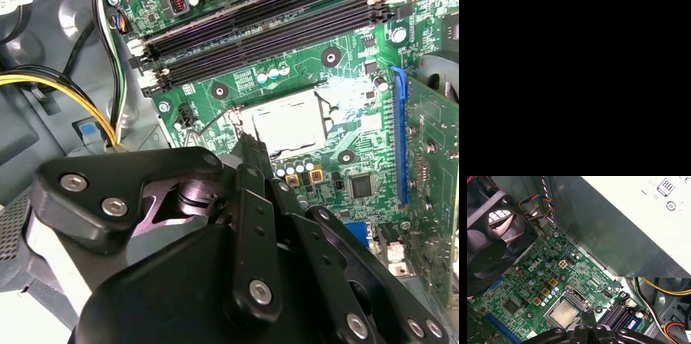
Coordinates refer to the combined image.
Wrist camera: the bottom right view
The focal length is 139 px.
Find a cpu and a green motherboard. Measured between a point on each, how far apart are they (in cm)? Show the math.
Cpu: at (565, 313), depth ~ 20.9 cm
Green motherboard: at (523, 292), depth ~ 21.1 cm
Gap in the image plane ~ 7.3 cm
Depth gap = 21.1 - 20.9 = 0.2 cm
Total distance = sqrt(gap in the image plane**2 + depth gap**2) = sqrt(7.3**2 + 0.2**2) = 7.3 cm
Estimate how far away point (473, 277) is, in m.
0.134
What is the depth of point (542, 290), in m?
0.207
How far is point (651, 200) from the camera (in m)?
0.089
